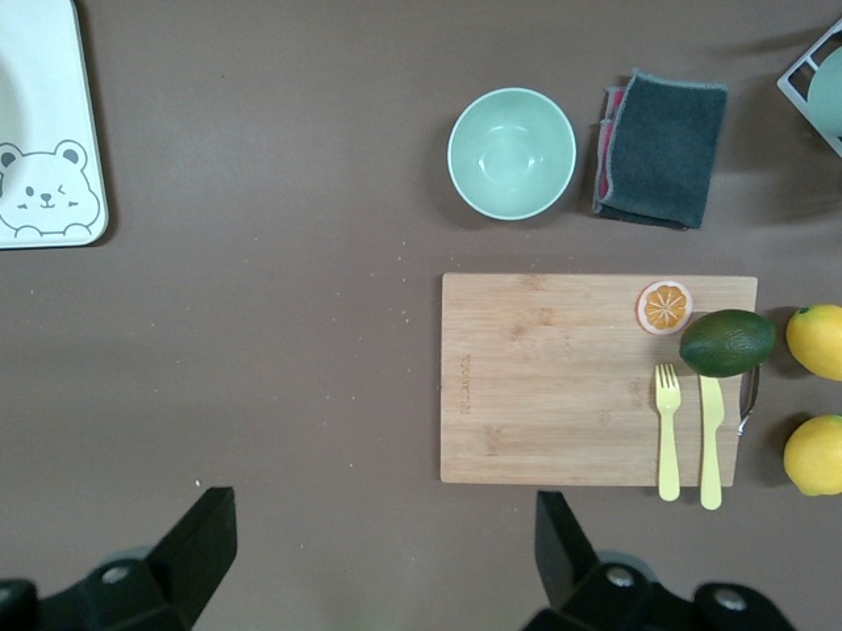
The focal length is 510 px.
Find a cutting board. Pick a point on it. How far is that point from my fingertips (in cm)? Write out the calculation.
Where the fingertips would meet: at (390, 502), depth ≈ 16.4 cm
Cutting board: at (591, 383), depth ≈ 55.1 cm
Ahead = object depth - fingertip depth = 55.1 - 16.4 = 38.7 cm
Right of the fingertips ≈ 19.2 cm
Down from the fingertips ≈ 1.1 cm
Distance = sqrt(ahead^2 + right^2 + down^2) = sqrt(38.7^2 + 19.2^2 + 1.1^2) = 43.2 cm
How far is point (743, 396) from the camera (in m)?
0.556
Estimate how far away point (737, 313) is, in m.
0.484
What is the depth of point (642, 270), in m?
0.540
